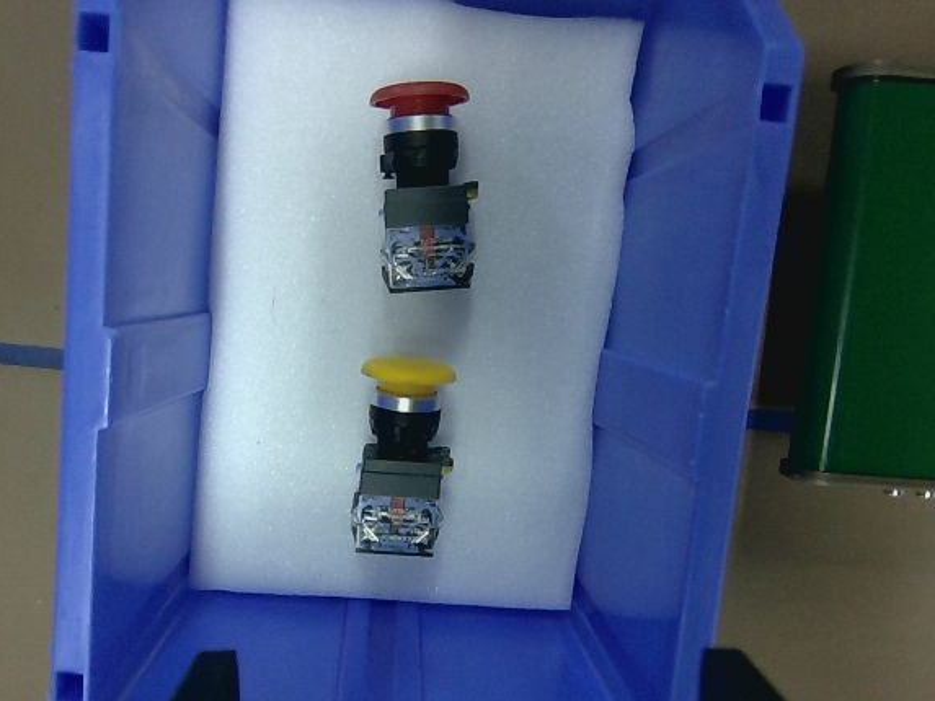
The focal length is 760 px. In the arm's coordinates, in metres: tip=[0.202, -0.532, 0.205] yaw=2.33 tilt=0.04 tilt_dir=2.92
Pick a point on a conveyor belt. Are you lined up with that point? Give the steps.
Conveyor belt: at (870, 246)
Where the gripper would land: (438, 504)
Gap right in the picture ≈ 0.166 m
Gap up in the picture ≈ 0.098 m
Picture right, in the arm's axes = (cos(yaw), sin(yaw)) = (cos(2.33), sin(2.33)) = (-0.688, 0.725)
Picture up, in the arm's axes = (-sin(yaw), cos(yaw)) = (-0.725, -0.688)
Move = gap right × picture right + gap up × picture up = 0.166 × (-0.688, 0.725) + 0.098 × (-0.725, -0.688) = (-0.185, 0.053) m
Goal = tip + move = (0.202, -0.532) + (-0.185, 0.053) = (0.017, -0.479) m
Distance to move = √((-0.185)² + 0.053²) = 0.192 m
Lined up (within 0.02 m)? 0.192 ≥ 0.02, so no
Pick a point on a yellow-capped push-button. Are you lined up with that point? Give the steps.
Yellow-capped push-button: at (405, 462)
Where the gripper would land: (438, 504)
Gap right in the picture ≈ -0.012 m
Gap up in the picture ≈ 0.017 m
Picture right, in the arm's axes = (cos(yaw), sin(yaw)) = (cos(2.33), sin(2.33)) = (-0.688, 0.725)
Picture up, in the arm's axes = (-sin(yaw), cos(yaw)) = (-0.725, -0.688)
Move = gap right × picture right + gap up × picture up = -0.012 × (-0.688, 0.725) + 0.017 × (-0.725, -0.688) = (-0.004, -0.020) m
Goal = tip + move = (0.202, -0.532) + (-0.004, -0.020) = (0.198, -0.552) m
Distance to move = √((-0.004)² + (-0.020)²) = 0.02040 m
Lined up (within 0.02 m)? 0.02040 ≥ 0.02, so no
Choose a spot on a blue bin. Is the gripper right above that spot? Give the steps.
Blue bin: at (136, 491)
Where the gripper would land: (438, 504)
Gap right in the picture ≈ -0.104 m
Gap up in the picture ≈ 0.018 m
Picture right, in the arm's axes = (cos(yaw), sin(yaw)) = (cos(2.33), sin(2.33)) = (-0.688, 0.725)
Picture up, in the arm's axes = (-sin(yaw), cos(yaw)) = (-0.725, -0.688)
Move = gap right × picture right + gap up × picture up = -0.104 × (-0.688, 0.725) + 0.018 × (-0.725, -0.688) = (0.059, -0.088) m
Goal = tip + move = (0.202, -0.532) + (0.059, -0.088) = (0.261, -0.620) m
Distance to move = √(0.059² + (-0.088)²) = 0.106 m
Lined up (within 0.02 m)? 0.106 ≥ 0.02, so no
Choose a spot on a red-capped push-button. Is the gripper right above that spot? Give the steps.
Red-capped push-button: at (423, 183)
Where the gripper would land: (438, 504)
Gap right in the picture ≈ -0.003 m
Gap up in the picture ≈ 0.127 m
Picture right, in the arm's axes = (cos(yaw), sin(yaw)) = (cos(2.33), sin(2.33)) = (-0.688, 0.725)
Picture up, in the arm's axes = (-sin(yaw), cos(yaw)) = (-0.725, -0.688)
Move = gap right × picture right + gap up × picture up = -0.003 × (-0.688, 0.725) + 0.127 × (-0.725, -0.688) = (-0.090, -0.090) m
Goal = tip + move = (0.202, -0.532) + (-0.090, -0.090) = (0.112, -0.622) m
Distance to move = √((-0.090)² + (-0.090)²) = 0.127 m
Lined up (within 0.02 m)? 0.127 ≥ 0.02, so no
